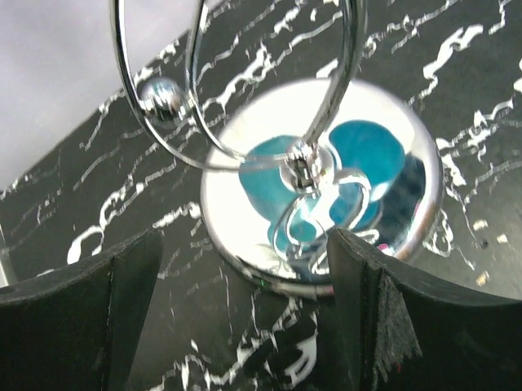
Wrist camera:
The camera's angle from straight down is 29°.
